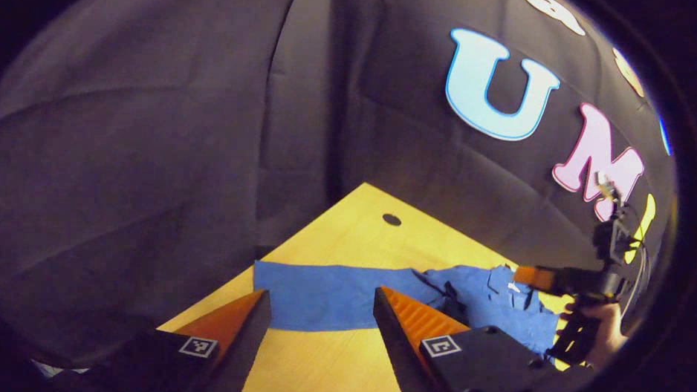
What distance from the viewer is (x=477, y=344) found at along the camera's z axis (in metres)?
0.067

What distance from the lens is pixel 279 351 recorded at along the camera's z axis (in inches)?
9.45

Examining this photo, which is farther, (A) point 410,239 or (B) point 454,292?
(A) point 410,239

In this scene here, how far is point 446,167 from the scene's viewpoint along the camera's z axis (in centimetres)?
64.6

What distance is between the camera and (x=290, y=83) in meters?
0.594

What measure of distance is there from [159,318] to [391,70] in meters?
1.237

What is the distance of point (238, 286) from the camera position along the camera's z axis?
0.311 metres

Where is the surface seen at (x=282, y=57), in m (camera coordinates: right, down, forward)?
(-0.166, -0.441, 0.539)

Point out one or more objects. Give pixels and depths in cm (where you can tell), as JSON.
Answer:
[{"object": "yellow table", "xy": [320, 374], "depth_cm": 22.5}, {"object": "blue shirt", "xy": [484, 300]}]

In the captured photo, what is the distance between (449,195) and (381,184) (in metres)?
0.221

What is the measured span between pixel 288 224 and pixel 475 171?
701 mm

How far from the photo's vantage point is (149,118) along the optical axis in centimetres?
36.7

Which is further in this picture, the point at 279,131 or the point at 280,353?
the point at 279,131

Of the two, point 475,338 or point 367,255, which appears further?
point 367,255

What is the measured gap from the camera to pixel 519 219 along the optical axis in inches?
23.84

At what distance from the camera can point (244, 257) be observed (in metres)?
0.843

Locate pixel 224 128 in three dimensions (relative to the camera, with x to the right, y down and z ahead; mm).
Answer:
(-326, -213, 551)

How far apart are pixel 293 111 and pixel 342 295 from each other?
0.576m
